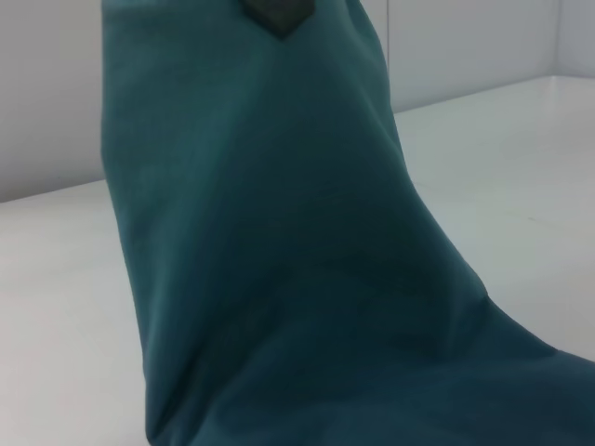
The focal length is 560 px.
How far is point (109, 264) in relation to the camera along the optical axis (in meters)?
0.476

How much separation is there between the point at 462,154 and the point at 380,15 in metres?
0.314

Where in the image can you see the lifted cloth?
[280, 261]

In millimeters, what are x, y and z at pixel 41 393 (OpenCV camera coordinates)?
(-148, 95, 322)

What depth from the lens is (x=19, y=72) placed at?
65.4cm

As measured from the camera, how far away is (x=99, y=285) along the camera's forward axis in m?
0.440

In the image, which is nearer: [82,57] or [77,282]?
[77,282]

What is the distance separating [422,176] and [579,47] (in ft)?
2.006

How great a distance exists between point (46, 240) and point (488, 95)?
29.80 inches

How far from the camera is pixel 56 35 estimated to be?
26.00 inches

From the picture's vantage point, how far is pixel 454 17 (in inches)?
36.93

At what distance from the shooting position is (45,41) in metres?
0.657

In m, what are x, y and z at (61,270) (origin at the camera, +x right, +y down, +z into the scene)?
(-0.200, 0.038, 0.472)

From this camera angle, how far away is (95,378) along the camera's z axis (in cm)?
33.0

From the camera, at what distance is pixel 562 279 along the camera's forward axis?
390 mm

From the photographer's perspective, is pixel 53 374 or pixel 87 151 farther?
pixel 87 151

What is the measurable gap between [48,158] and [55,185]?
0.115 feet

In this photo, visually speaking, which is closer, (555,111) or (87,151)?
(87,151)
